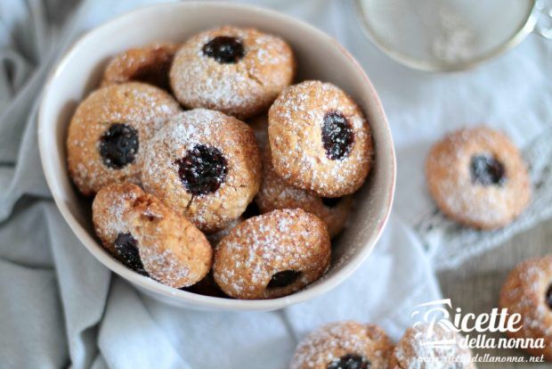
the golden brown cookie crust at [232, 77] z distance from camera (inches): 13
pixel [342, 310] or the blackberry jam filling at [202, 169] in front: blackberry jam filling at [202, 169]
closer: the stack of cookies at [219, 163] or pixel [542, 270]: stack of cookies at [219, 163]
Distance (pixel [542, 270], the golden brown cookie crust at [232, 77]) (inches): 6
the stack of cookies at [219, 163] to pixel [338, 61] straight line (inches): 3
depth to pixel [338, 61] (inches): 14
